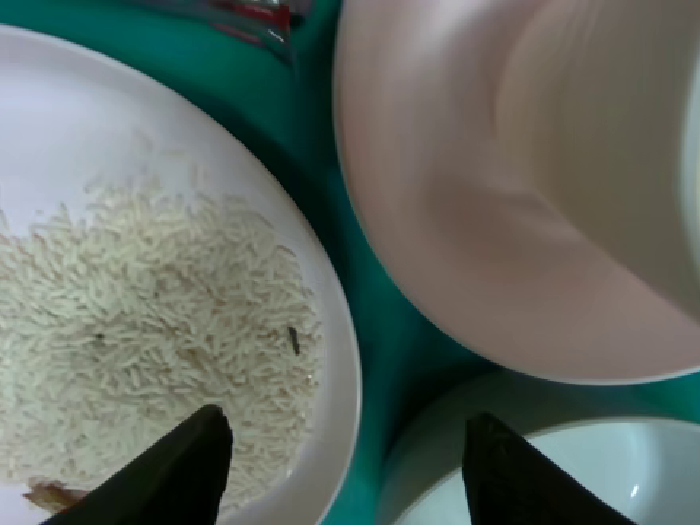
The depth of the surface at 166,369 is 139 mm.
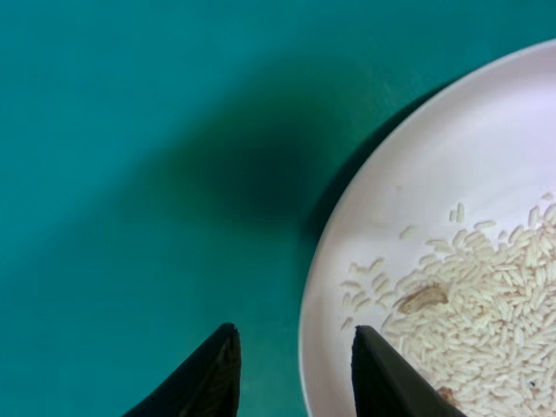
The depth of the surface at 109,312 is 146 mm.
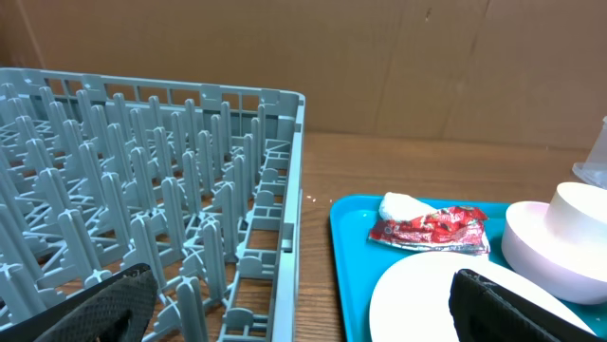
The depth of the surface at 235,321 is 237 mm.
